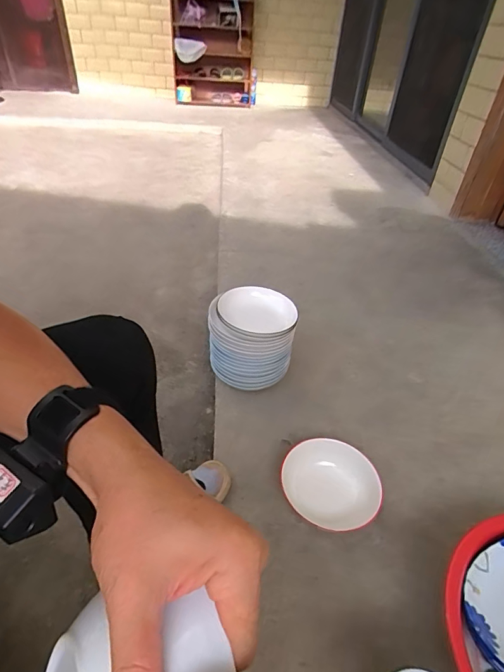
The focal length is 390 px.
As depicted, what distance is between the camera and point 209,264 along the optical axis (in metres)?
1.505

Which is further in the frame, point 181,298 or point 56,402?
point 181,298

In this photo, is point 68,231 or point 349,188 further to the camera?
point 349,188

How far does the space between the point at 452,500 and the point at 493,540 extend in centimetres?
16.2

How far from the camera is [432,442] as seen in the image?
0.865 metres

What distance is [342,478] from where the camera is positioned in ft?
2.421

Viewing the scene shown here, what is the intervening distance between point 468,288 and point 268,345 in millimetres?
935

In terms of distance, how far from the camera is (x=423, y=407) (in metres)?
0.938

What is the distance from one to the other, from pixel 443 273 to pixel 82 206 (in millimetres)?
1628

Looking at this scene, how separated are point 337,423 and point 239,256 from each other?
826 mm

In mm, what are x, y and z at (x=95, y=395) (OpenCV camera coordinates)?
(-110, 42, 274)

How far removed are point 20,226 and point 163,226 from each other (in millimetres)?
591

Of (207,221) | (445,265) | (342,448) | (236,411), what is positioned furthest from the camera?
(207,221)

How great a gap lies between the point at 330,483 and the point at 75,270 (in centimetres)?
120.3

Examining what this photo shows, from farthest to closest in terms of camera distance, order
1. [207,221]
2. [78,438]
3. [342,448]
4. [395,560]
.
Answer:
1. [207,221]
2. [342,448]
3. [395,560]
4. [78,438]

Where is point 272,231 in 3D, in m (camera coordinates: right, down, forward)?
(0.086, -0.437, 1.634)

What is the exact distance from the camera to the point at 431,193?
6.599ft

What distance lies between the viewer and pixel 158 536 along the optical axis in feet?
0.652

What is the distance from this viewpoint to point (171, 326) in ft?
4.107

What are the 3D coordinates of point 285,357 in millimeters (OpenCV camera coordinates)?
(79, 49, 909)

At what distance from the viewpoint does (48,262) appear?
4.747 feet

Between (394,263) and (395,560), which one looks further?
(394,263)

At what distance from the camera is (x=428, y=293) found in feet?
4.501
